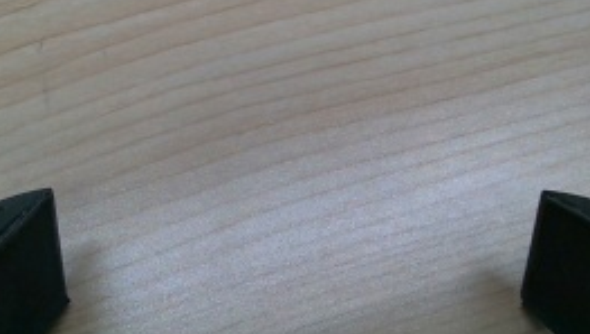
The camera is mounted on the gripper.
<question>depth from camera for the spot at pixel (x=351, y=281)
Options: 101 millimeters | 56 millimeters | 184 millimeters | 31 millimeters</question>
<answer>101 millimeters</answer>
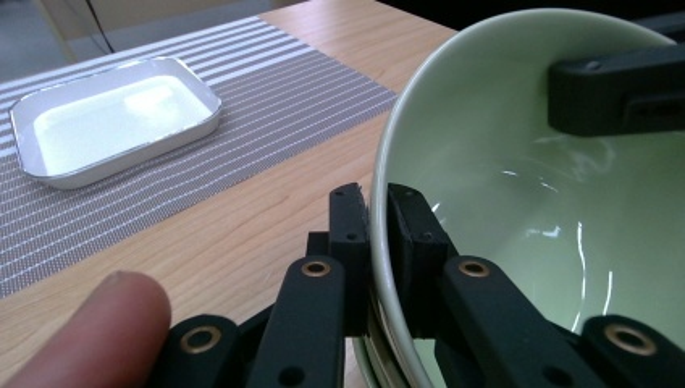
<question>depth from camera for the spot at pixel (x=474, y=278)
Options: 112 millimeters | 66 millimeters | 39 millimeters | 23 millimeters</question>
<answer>66 millimeters</answer>
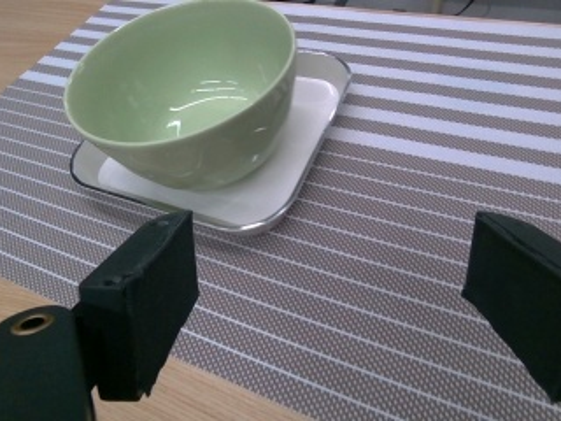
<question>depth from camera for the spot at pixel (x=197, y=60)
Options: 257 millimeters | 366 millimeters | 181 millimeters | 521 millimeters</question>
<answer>257 millimeters</answer>
